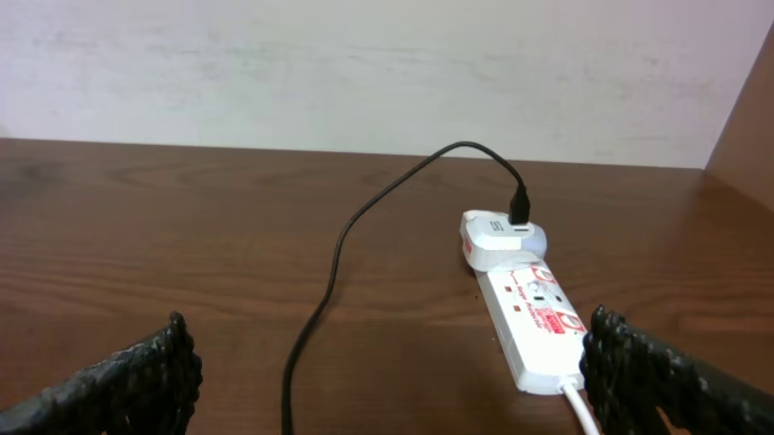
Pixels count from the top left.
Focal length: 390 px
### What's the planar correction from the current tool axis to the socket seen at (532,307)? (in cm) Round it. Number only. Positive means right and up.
11, -12

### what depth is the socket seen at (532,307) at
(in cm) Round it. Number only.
30

